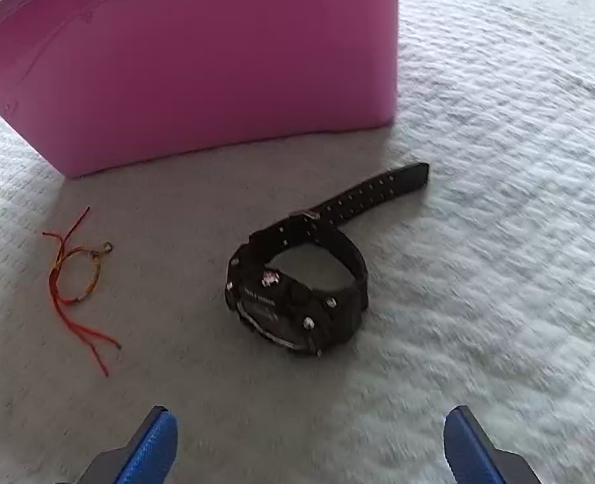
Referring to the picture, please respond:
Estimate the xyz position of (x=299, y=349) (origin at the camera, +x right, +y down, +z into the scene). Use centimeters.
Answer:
(0.1, 5.1, 18.9)

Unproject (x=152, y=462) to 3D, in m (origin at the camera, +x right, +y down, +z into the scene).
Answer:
(-0.040, 0.057, 0.090)

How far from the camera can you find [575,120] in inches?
9.86

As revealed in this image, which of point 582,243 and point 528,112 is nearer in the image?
point 582,243

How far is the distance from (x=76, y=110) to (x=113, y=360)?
183 millimetres

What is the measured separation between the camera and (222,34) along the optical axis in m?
0.209

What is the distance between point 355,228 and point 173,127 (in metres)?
0.154

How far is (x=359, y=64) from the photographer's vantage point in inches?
8.99

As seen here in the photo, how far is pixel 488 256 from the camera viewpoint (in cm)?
19.9

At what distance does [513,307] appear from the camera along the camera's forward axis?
180 mm

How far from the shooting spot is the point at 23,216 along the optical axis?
0.328 metres

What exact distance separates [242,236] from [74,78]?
0.163 metres

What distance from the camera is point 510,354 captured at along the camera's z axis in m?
0.166

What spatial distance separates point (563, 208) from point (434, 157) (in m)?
0.089

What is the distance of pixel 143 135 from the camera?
285mm

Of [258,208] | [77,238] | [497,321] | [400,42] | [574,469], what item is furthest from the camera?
[400,42]

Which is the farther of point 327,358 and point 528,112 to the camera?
point 528,112

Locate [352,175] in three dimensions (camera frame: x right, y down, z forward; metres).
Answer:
(0.034, -0.043, 0.252)

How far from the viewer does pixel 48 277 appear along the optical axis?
269mm

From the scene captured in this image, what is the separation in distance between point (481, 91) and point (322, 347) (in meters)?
0.238

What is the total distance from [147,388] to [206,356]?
3.9 centimetres

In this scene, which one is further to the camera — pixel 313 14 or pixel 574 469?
pixel 313 14

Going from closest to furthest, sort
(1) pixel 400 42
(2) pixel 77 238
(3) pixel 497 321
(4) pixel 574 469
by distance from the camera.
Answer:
(4) pixel 574 469 → (3) pixel 497 321 → (2) pixel 77 238 → (1) pixel 400 42
